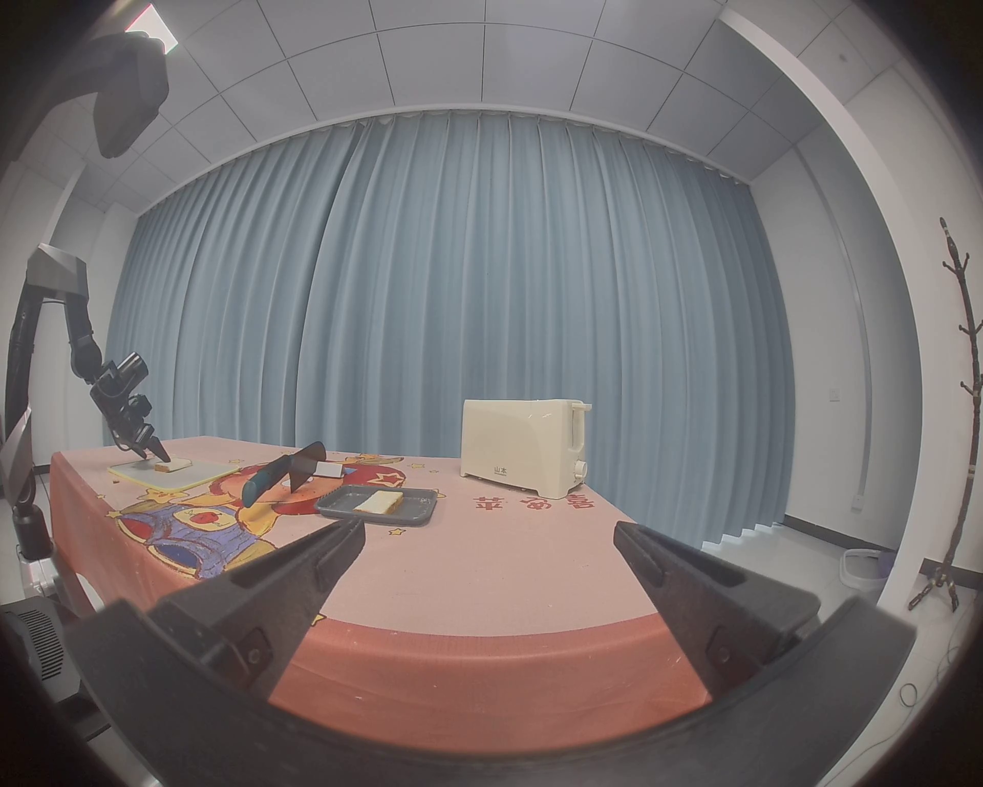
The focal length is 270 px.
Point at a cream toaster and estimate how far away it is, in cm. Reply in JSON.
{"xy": [520, 443], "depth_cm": 44.8}
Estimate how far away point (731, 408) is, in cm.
127.1
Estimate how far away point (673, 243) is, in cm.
129.7
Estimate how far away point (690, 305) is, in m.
1.284
